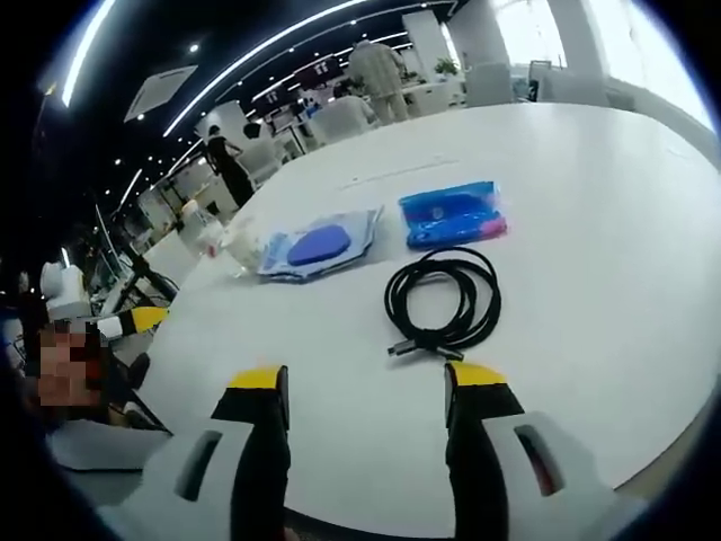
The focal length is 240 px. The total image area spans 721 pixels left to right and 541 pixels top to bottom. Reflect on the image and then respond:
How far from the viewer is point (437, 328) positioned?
0.674 ft

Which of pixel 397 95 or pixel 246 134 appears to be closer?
pixel 397 95

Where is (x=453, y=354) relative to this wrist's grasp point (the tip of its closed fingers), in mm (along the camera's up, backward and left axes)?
(-13, -40, -58)

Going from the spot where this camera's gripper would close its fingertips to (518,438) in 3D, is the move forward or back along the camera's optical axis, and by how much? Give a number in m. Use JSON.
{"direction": "back", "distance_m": 0.082}

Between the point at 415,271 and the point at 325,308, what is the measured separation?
0.374ft

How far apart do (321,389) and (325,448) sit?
0.193ft

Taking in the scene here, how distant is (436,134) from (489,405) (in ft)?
2.366

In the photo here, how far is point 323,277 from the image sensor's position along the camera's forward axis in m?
0.320

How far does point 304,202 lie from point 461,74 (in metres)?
3.319

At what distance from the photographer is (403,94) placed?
230.7 cm

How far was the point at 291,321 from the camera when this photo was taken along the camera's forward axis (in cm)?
28.2

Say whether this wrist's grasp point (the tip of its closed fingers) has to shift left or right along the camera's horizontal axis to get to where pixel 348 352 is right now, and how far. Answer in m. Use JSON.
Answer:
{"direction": "left", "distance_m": 0.027}

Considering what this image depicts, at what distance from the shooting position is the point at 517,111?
2.054ft

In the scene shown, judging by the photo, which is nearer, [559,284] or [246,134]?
[559,284]

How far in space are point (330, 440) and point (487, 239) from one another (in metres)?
0.270

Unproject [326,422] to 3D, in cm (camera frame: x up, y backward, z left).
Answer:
(-13.7, -17.4, 3.4)

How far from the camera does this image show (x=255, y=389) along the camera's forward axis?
81 millimetres

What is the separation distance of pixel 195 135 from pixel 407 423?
6384mm

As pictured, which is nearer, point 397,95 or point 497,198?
point 497,198

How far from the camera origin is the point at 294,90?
2645 millimetres

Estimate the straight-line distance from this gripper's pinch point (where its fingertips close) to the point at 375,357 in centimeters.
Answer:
8.5

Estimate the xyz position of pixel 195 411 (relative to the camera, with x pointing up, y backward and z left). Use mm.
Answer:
(-200, -217, 232)

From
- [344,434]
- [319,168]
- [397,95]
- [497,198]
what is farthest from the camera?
[397,95]

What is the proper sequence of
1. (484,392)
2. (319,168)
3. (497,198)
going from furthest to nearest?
(319,168)
(497,198)
(484,392)

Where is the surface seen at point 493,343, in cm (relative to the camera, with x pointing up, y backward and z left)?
(-6.5, -17.3, -10.9)

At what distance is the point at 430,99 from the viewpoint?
231.9cm

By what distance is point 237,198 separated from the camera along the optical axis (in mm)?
3226
